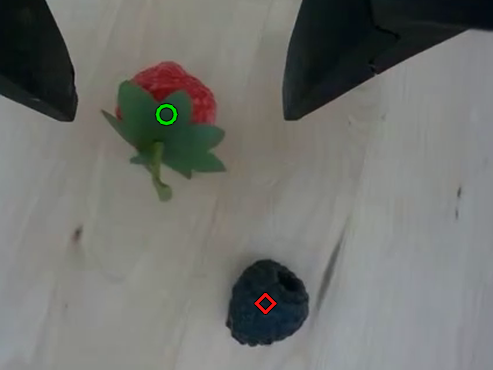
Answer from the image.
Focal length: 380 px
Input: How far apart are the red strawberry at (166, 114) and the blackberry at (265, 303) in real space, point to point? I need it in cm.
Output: ~6.5 cm
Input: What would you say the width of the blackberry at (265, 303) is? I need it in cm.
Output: ~2.9 cm
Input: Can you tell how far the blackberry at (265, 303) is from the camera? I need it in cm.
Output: ~11.4 cm
